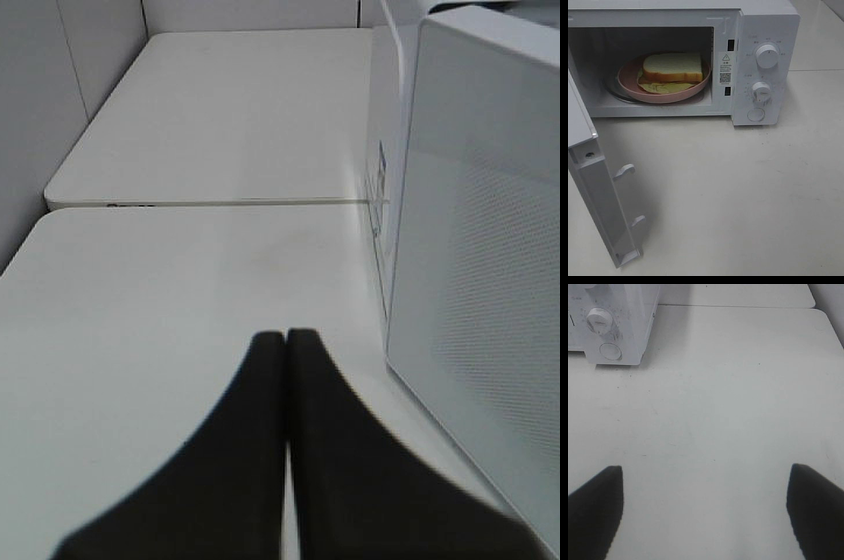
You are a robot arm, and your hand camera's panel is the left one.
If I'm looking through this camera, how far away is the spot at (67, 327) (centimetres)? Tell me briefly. About 48 cm.
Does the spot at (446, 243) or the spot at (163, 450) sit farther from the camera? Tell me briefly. Farther: the spot at (163, 450)
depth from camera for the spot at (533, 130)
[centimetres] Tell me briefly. It's 23 cm away.
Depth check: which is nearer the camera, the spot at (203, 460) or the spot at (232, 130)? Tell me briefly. The spot at (203, 460) is in front.
